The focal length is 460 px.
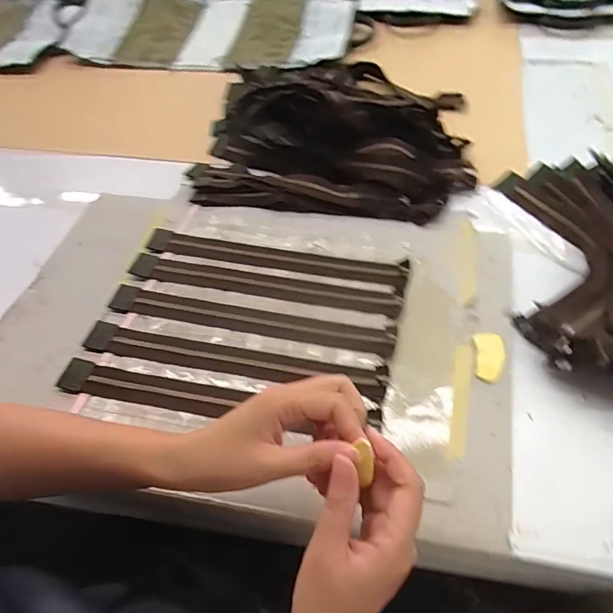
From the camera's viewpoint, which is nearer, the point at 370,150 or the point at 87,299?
the point at 87,299

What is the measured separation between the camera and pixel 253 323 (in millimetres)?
500

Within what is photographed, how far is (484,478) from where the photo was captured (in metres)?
0.38

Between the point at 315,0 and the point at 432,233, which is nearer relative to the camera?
the point at 432,233

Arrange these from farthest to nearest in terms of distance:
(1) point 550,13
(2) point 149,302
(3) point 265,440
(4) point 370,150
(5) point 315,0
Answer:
(5) point 315,0 > (1) point 550,13 > (4) point 370,150 > (2) point 149,302 > (3) point 265,440

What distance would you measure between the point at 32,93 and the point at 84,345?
0.57m

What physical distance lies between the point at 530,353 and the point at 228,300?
324 millimetres

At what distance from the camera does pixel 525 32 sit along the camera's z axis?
791mm

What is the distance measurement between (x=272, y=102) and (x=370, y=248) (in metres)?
0.27

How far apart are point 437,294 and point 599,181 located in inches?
10.50

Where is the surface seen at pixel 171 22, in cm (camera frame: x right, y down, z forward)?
(-24.3, -51.4, 89.8)

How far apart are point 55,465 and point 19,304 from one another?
10.91 inches

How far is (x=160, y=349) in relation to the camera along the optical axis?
0.49 m

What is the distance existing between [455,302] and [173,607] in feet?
1.31

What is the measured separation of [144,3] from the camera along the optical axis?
863 millimetres

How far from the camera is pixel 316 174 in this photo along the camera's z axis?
61.0cm

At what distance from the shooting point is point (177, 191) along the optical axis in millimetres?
638

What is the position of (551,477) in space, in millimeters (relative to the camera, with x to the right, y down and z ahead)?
(211, 148, 370)

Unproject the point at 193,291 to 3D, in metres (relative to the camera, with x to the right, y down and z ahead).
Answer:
(-0.127, -0.015, 0.533)

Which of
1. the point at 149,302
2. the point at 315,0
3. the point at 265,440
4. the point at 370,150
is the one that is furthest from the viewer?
the point at 315,0

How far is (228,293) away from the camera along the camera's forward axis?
52.6cm

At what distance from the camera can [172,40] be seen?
0.88 meters

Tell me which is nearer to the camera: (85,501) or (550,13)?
(85,501)
